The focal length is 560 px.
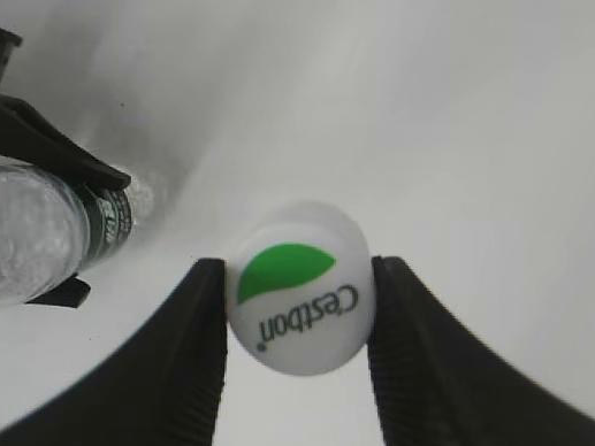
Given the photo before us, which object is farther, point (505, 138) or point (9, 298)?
point (505, 138)

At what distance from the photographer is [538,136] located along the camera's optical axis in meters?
0.29

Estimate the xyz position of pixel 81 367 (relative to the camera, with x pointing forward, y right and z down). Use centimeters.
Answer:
(33.8, -12.5, 8.3)

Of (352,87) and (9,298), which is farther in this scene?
(352,87)

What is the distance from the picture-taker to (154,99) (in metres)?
0.33

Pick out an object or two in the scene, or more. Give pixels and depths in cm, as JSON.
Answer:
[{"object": "cap", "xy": [299, 287], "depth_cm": 10.8}]

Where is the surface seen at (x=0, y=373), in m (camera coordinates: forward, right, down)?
(0.346, -0.175, 0.088)

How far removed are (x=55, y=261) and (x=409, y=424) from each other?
0.18 meters

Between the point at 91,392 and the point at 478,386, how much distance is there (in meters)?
0.05

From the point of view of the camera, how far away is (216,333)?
10.5 cm

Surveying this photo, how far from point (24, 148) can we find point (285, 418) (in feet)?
0.62

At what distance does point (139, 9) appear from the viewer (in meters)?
0.33

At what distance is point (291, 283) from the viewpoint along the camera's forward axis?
0.11 metres

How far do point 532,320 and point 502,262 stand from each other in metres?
0.03

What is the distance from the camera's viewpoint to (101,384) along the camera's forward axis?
77mm

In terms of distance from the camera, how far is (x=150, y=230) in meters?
0.33

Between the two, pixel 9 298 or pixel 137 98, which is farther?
pixel 137 98

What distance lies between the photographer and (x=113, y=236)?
277 millimetres
